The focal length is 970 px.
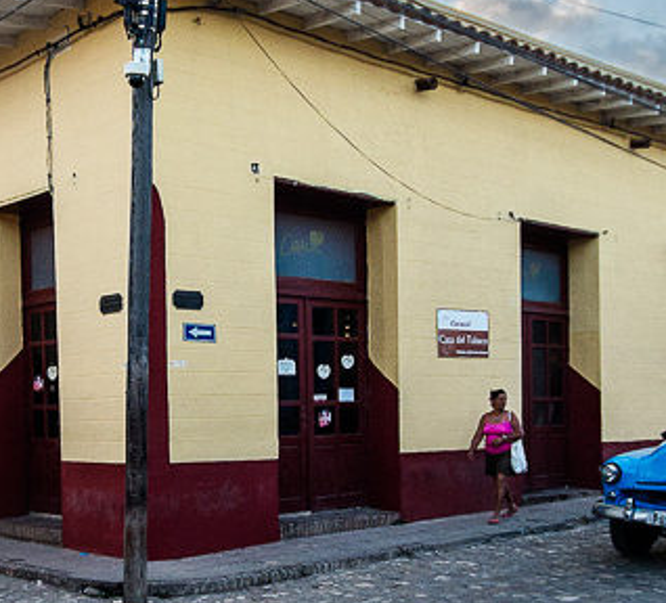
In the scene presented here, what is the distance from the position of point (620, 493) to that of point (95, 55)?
6368mm

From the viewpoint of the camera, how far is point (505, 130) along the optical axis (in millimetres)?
12839

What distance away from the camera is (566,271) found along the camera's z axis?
47.3 feet

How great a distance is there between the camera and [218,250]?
9251 mm

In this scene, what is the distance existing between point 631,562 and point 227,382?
4.04 m

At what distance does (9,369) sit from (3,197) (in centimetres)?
194

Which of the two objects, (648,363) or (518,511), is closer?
(518,511)

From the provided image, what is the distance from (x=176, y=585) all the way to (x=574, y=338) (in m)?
8.36

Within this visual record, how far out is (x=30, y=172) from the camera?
990cm

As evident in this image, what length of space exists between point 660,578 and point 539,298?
20.2 feet

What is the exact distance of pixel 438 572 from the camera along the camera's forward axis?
8668 millimetres

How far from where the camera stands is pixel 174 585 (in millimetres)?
7550

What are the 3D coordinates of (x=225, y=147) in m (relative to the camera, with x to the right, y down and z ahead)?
(-1.06, -1.49, 9.35)

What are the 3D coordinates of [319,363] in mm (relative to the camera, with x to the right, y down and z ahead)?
(-174, 689, 10815)

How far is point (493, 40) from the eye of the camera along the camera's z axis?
1134cm

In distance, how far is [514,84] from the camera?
12.9 m

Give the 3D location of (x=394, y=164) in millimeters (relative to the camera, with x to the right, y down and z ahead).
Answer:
(669, -1558, 11217)

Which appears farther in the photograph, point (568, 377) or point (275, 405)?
point (568, 377)

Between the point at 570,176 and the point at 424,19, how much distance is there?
418 cm

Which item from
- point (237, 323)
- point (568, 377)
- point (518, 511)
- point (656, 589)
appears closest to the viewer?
point (656, 589)

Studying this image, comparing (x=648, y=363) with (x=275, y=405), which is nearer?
(x=275, y=405)

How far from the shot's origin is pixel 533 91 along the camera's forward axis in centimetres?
1310

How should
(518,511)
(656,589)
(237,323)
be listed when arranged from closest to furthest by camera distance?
(656,589) → (237,323) → (518,511)
